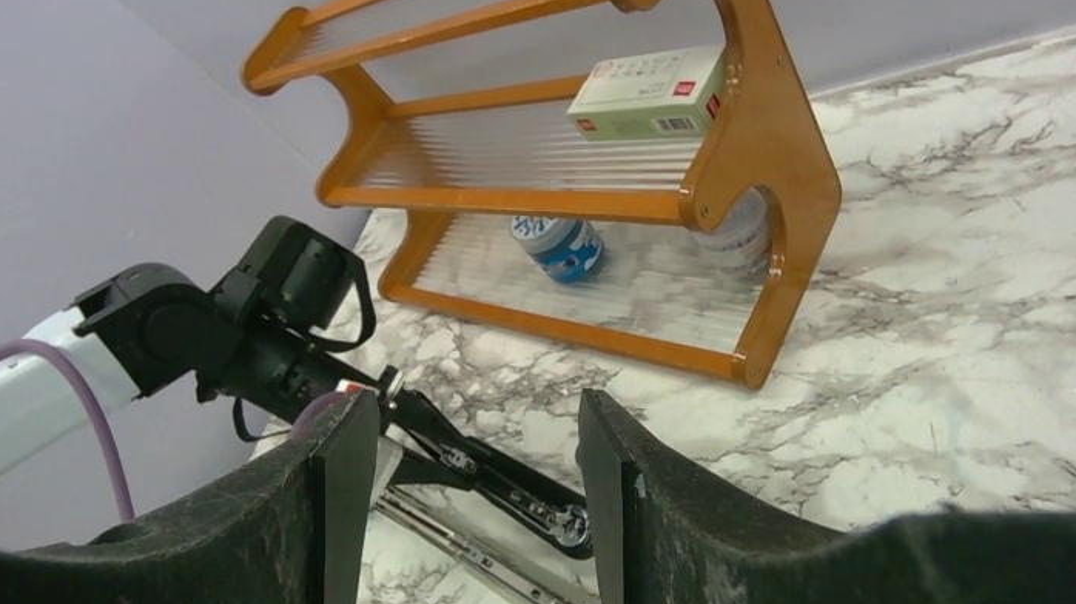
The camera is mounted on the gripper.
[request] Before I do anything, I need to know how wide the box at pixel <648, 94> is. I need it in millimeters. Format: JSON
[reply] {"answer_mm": 59}
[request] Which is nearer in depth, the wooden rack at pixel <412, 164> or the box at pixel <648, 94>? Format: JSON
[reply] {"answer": "box"}
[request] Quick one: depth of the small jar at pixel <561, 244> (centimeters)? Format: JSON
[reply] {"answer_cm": 61.5}
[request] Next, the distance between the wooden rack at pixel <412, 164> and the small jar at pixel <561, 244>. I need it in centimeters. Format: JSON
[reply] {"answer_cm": 19.3}
